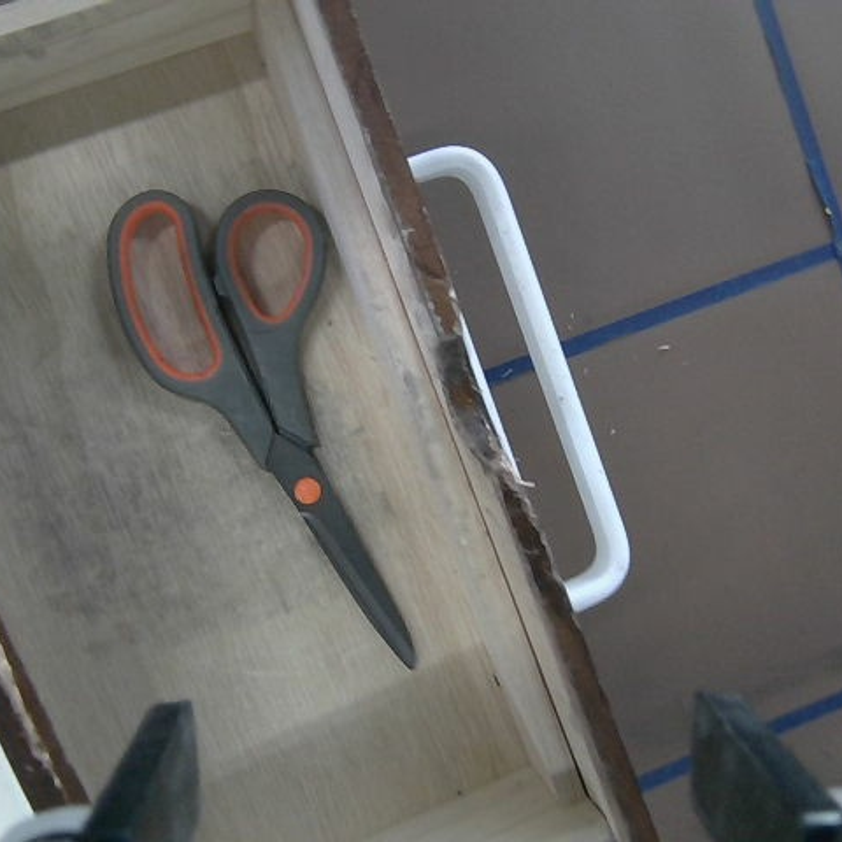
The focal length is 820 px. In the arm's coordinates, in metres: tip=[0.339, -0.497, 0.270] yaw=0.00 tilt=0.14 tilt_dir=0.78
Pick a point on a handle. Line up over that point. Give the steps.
Handle: pixel (449, 162)
Where the gripper would land: (374, 576)
Error right in the picture ≈ 0.024 m
Error up in the picture ≈ 0.143 m
Picture right, in the arm's axes = (cos(yaw), sin(yaw)) = (cos(0.00), sin(0.00)) = (1.000, 0.000)
Picture up, in the arm's axes = (-sin(yaw), cos(yaw)) = (0.000, 1.000)
Move = error right × picture right + error up × picture up = 0.024 × (1.000, 0.000) + 0.143 × (0.000, 1.000) = (0.024, 0.143) m
New position = tip + move = (0.339, -0.497) + (0.024, 0.143) = (0.363, -0.354) m
Distance to move = √(0.024² + 0.143²) = 0.145 m
Lined up before moving (within 0.02 m)? 0.145 ≥ 0.02, so no
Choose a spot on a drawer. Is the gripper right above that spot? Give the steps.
Drawer: pixel (114, 562)
Where the gripper would land: (374, 576)
Error right in the picture ≈ -0.094 m
Error up in the picture ≈ 0.009 m
Picture right, in the arm's axes = (cos(yaw), sin(yaw)) = (cos(0.00), sin(0.00)) = (1.000, 0.000)
Picture up, in the arm's axes = (-sin(yaw), cos(yaw)) = (0.000, 1.000)
Move = error right × picture right + error up × picture up = -0.094 × (1.000, 0.000) + 0.009 × (0.000, 1.000) = (-0.094, 0.009) m
New position = tip + move = (0.339, -0.497) + (-0.094, 0.009) = (0.245, -0.488) m
Distance to move = √((-0.094)² + 0.009²) = 0.094 m
Lined up (within 0.02 m)? 0.094 ≥ 0.02, so no
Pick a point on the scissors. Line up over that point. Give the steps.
Scissors: pixel (230, 355)
Where the gripper would land: (374, 576)
Error right in the picture ≈ -0.050 m
Error up in the picture ≈ 0.083 m
Picture right, in the arm's axes = (cos(yaw), sin(yaw)) = (cos(0.00), sin(0.00)) = (1.000, 0.000)
Picture up, in the arm's axes = (-sin(yaw), cos(yaw)) = (0.000, 1.000)
Move = error right × picture right + error up × picture up = -0.050 × (1.000, 0.000) + 0.083 × (0.000, 1.000) = (-0.050, 0.083) m
New position = tip + move = (0.339, -0.497) + (-0.050, 0.083) = (0.289, -0.414) m
Distance to move = √((-0.050)² + 0.083²) = 0.097 m
Lined up before moving (within 0.02 m)? 0.097 ≥ 0.02, so no
